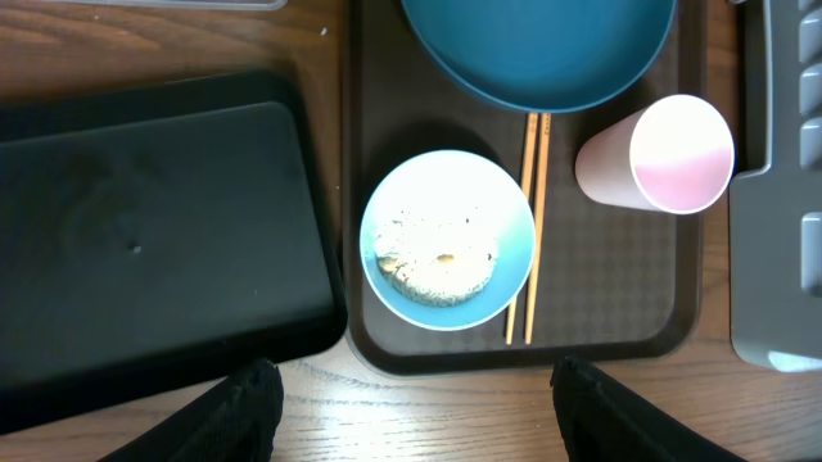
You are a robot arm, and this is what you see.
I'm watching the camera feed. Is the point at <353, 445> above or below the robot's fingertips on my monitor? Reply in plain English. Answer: In the picture, the point at <353, 445> is below the robot's fingertips.
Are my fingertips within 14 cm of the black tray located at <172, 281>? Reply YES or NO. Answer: NO
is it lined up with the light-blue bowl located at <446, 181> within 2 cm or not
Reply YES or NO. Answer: NO
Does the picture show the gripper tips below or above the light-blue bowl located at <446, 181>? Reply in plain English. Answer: The gripper tips appear below the light-blue bowl located at <446, 181> in the picture.
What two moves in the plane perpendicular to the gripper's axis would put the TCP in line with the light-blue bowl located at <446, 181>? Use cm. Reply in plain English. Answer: It's 2.3 cm right and 2.7 cm down in the gripper's frame.
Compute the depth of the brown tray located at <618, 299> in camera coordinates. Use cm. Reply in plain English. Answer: 35.5 cm from the camera.
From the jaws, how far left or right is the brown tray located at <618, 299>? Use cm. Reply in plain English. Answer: 17.5 cm right, approximately.
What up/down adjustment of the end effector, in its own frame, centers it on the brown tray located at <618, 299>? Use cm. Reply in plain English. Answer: In gripper coordinates, the vertical correction needed to align with the brown tray located at <618, 299> is 13.6 cm down.
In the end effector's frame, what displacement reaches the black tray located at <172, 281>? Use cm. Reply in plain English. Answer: In the gripper's own frame, the offset from the fingertips to the black tray located at <172, 281> is 17.1 cm left, 8.9 cm down and 17.7 cm forward.
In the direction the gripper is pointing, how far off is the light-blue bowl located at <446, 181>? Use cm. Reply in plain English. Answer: Still 21.4 cm.
